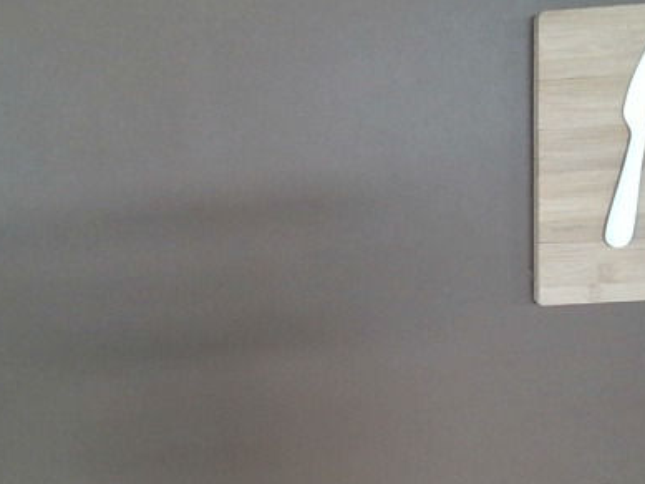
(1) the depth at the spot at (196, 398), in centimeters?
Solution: About 59 cm.
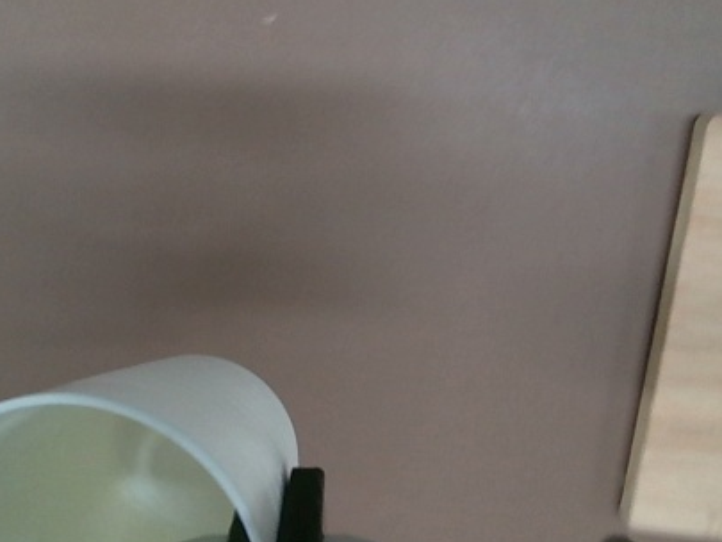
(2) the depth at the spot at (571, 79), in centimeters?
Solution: About 36 cm.
